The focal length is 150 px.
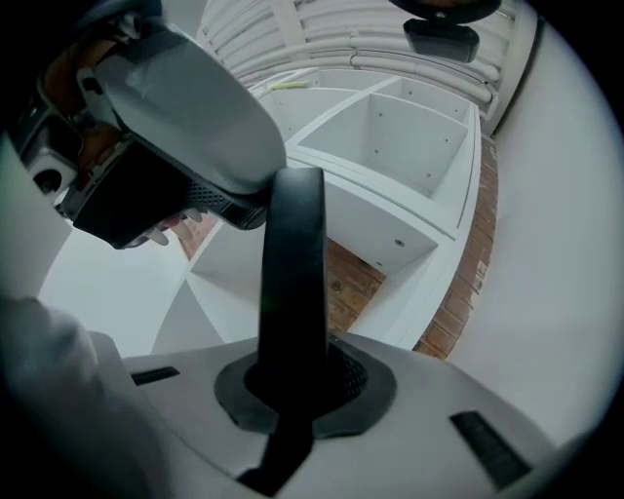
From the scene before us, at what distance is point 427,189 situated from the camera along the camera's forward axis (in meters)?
0.386

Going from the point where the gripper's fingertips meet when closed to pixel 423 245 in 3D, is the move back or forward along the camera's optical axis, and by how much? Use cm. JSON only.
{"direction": "forward", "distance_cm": 4.2}

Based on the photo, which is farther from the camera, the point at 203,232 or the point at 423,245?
the point at 203,232

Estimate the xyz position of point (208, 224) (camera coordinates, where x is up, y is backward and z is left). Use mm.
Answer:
(146, -669, 535)

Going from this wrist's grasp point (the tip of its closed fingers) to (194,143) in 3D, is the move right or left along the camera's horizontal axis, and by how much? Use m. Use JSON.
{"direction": "left", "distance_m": 0.024}

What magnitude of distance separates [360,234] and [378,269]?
13.6cm

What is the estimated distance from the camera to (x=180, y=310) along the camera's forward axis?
20.8cm

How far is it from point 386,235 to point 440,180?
0.331 m

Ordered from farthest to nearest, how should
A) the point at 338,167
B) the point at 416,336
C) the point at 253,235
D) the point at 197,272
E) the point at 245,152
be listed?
the point at 253,235
the point at 197,272
the point at 338,167
the point at 416,336
the point at 245,152

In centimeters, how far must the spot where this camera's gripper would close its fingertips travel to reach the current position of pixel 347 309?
34.8

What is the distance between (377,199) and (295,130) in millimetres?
628

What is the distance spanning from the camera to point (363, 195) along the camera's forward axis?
0.164 m

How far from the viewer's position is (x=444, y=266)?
12.1 centimetres

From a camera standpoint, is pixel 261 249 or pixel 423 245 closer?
pixel 423 245

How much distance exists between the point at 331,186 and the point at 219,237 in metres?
0.185

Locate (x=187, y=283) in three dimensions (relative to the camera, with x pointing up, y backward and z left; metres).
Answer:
(-0.051, -0.201, 0.206)

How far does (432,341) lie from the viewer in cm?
32.9

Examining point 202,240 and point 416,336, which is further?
point 202,240

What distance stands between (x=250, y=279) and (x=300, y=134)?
33.5cm

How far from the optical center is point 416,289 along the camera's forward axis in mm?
124

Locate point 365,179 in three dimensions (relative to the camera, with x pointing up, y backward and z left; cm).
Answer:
(9.2, -16.8, -6.7)

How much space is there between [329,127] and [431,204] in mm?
248

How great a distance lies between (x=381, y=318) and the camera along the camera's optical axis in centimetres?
17.9

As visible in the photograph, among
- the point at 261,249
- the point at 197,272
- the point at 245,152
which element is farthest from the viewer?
the point at 261,249

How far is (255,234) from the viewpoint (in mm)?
275

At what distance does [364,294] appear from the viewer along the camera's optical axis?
1.366ft

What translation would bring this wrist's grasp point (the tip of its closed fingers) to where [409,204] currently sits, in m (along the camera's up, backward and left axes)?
(0.109, -0.040, -0.120)
